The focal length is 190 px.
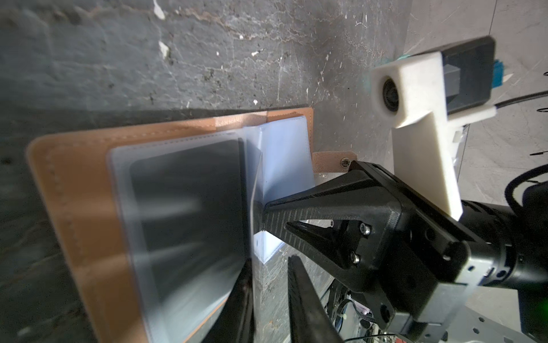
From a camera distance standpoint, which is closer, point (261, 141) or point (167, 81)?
point (167, 81)

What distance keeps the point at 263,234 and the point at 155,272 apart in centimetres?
6.9

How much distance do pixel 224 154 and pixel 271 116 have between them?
0.159 feet

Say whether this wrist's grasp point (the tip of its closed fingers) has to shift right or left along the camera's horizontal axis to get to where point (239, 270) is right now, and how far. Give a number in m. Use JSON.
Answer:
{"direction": "left", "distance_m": 0.021}

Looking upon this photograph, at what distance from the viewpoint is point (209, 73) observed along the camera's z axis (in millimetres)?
94

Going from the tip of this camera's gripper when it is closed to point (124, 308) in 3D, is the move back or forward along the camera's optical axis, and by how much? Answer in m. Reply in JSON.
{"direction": "back", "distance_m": 0.020}

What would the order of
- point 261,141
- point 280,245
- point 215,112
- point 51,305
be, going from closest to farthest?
point 51,305, point 215,112, point 261,141, point 280,245

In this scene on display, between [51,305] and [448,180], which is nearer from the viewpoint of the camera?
[51,305]

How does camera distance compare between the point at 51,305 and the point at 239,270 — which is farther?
the point at 239,270

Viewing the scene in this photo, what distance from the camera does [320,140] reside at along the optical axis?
0.674 ft

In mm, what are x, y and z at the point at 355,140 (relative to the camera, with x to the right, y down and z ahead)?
(130, -33, 306)

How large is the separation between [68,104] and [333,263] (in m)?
0.148

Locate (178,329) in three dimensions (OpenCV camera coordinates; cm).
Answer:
(-4.7, 7.8, 9.6)

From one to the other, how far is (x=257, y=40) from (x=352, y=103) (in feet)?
0.629

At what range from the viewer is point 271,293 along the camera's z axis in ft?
0.570

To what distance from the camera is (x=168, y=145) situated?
7.8 centimetres

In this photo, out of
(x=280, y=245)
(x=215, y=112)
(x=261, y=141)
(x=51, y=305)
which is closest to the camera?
(x=51, y=305)

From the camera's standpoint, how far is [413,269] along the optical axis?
0.346 ft

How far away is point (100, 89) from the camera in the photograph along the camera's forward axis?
0.210 feet

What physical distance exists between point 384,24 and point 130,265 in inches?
17.67

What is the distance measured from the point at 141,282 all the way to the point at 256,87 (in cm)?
10.8

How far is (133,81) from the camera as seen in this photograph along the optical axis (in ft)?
0.232

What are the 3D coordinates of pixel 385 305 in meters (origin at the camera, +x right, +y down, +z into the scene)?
(0.066, 0.079, 0.113)

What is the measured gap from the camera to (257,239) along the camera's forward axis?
0.130 meters

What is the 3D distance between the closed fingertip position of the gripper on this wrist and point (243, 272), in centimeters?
1.9

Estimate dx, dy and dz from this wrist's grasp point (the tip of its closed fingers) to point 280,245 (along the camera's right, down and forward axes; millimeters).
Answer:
(6, 14, 68)

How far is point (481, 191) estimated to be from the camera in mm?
505
